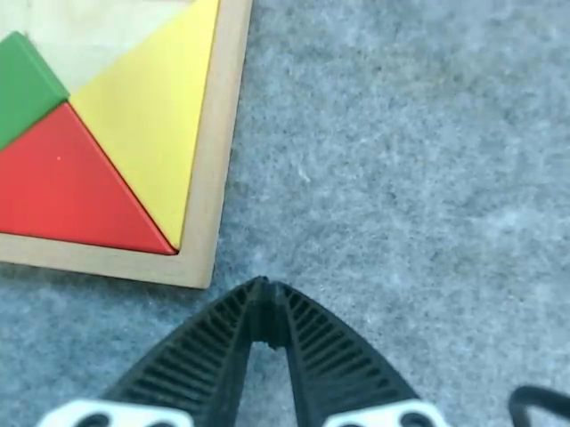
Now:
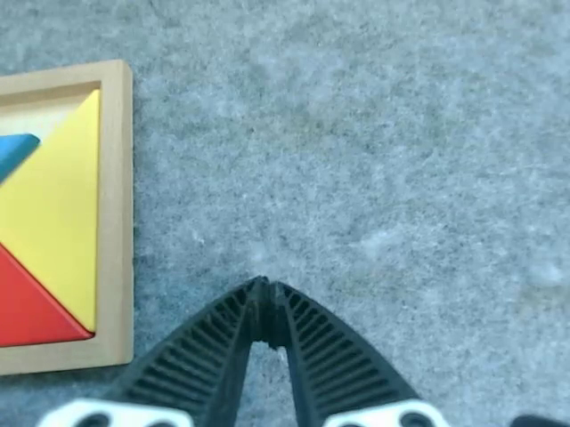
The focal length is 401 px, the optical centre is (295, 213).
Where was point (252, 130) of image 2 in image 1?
[379, 69]
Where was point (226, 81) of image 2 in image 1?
[360, 6]
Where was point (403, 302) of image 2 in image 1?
[509, 292]
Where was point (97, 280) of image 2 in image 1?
[190, 196]
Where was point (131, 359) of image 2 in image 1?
[210, 285]
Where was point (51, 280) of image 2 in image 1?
[141, 186]
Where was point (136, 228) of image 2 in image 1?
[234, 150]
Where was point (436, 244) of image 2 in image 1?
[561, 238]
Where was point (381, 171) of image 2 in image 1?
[517, 145]
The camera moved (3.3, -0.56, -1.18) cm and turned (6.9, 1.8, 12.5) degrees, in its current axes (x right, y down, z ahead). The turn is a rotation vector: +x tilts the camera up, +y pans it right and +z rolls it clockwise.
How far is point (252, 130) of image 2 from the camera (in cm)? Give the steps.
In image 1: (379, 69)
Lens distortion: small
Corrected for the turn = (379, 69) rotated by (-6.9, -1.8, -12.5) degrees = (337, 109)
Shift in x = 337 - 252 = 85 px
Pixels from centre = 337 - 295 = 42 px
Depth = (focal length × move right - pixels from centre × move ahead) / shift = (401 × 3.3 - 42 × (-1.18)) / 85 = (1323.3 - (-49.56)) / 85 = 1372.86 / 85 = 16.2 cm
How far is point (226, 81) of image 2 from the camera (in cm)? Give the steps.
In image 1: (360, 6)
Lens distortion: small
Corrected for the turn = (360, 6) rotated by (-6.9, -1.8, -12.5) degrees = (306, 57)
Shift in x = 306 - 226 = 80 px
Pixels from centre = 306 - 295 = 11 px
Depth = (focal length × move right - pixels from centre × move ahead) / shift = (401 × 3.3 - 11 × (-1.18)) / 80 = (1323.3 - (-12.98)) / 80 = 1336.28 / 80 = 16.7 cm
